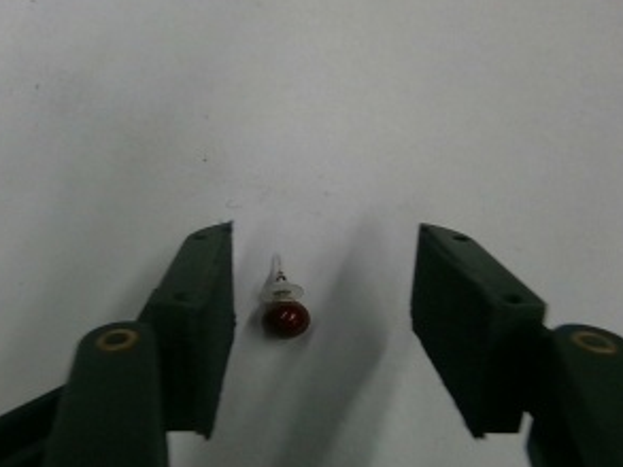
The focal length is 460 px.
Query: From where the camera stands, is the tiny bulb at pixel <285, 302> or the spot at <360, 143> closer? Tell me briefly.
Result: The nearer one is the tiny bulb at pixel <285, 302>.
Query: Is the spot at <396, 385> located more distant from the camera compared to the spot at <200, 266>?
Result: yes
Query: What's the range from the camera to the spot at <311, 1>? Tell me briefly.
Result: 14.5 centimetres from the camera.
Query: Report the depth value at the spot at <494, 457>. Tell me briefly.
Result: About 12.5 centimetres.
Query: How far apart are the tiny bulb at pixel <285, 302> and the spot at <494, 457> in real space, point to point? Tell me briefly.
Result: Looks like 7.0 centimetres.
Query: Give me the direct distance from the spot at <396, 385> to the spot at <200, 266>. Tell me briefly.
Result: Best guess: 7.1 centimetres.
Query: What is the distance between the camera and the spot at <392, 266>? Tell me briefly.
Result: The depth is 13.1 centimetres.
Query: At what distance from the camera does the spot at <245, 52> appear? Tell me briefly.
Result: Maybe 13.7 centimetres.
